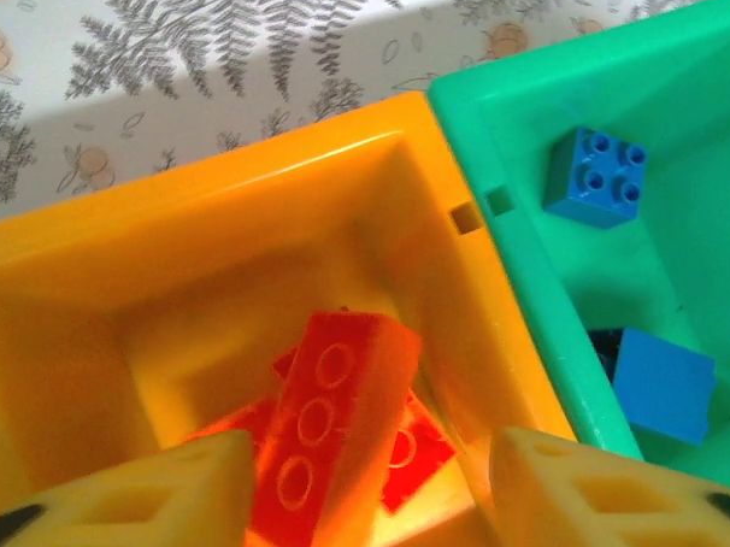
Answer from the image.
Distance of the surface at x=529, y=94 from the lens?
=> 12.4 centimeters.
Distance of the yellow-orange bin at x=217, y=205 from the lens?
=> 10.8 centimeters.
Distance of the surface at x=370, y=304 from the lens?
=> 18.2 centimeters.
Distance of the surface at x=593, y=381 from the lens?
=> 11.2 centimeters.
Distance of the surface at x=222, y=88 from the lens?
=> 18.9 centimeters.
Distance of the surface at x=690, y=117 from the lens?
=> 17.0 centimeters.
